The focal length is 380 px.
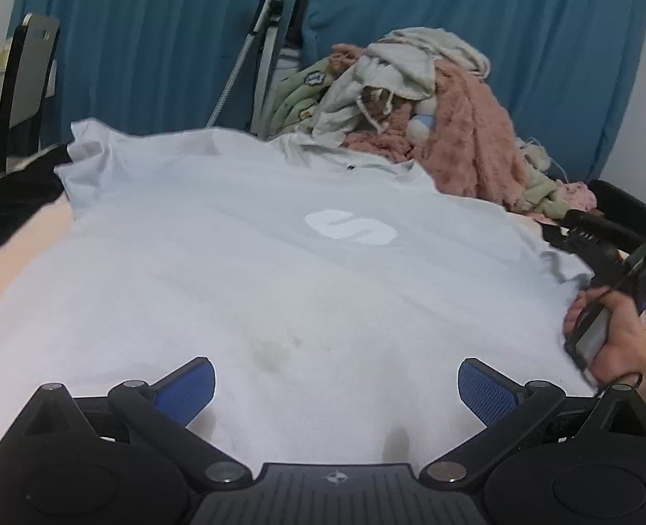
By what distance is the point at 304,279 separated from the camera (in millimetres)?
330

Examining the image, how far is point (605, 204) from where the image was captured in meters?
1.512

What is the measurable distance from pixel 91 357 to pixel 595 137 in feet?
7.582

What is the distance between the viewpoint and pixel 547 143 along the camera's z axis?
1639 millimetres

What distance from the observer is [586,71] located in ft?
4.711

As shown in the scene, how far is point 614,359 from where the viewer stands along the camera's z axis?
10.82 inches

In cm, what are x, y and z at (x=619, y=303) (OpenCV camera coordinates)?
(29.3, 3.9, 29.2)

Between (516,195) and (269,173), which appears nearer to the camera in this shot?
(269,173)

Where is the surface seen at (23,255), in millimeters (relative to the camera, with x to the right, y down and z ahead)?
(-259, -9, 253)

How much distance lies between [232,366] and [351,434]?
0.086 metres

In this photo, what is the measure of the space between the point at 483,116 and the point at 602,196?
1.062 metres

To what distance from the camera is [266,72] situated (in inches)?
47.04

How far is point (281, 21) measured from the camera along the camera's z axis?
1.161 m

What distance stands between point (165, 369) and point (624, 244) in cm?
145.8

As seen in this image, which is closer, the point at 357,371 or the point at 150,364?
the point at 150,364

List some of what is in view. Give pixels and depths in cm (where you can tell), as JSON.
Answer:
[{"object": "chair", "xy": [25, 85]}, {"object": "pink fleece", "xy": [441, 130], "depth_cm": 103.7}, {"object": "pale blue T-shirt", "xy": [253, 272], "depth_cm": 32.2}]

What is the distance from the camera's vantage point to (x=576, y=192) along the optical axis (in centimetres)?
134.4

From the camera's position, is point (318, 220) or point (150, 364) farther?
point (318, 220)
